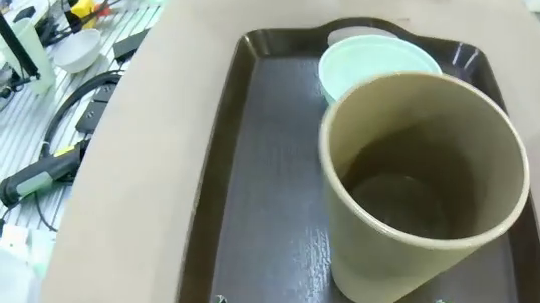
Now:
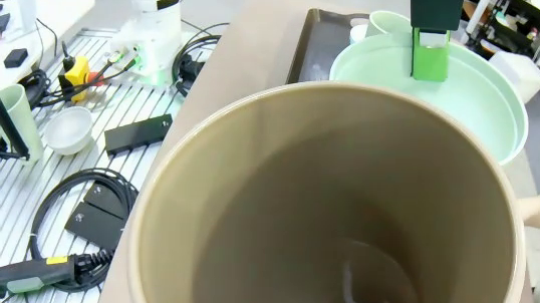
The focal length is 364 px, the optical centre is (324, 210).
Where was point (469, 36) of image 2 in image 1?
out of view
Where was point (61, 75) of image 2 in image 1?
[68, 11]
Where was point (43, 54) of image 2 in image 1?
[50, 8]
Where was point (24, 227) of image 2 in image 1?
[39, 141]
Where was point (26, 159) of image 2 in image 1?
[38, 80]
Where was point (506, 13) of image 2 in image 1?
out of view
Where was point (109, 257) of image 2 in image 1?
hidden
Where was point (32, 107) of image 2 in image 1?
[43, 46]
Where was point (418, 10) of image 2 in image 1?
out of view
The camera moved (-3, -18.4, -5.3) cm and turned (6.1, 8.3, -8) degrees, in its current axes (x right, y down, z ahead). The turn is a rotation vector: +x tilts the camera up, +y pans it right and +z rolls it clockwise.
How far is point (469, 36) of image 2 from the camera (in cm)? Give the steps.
In image 1: out of view, so can't triangulate
Estimated depth ≈ 267.0 cm
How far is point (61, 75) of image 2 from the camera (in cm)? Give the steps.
In image 1: (68, 11)
Lens distortion: too large to triangulate
Estimated depth ≈ 60.7 cm
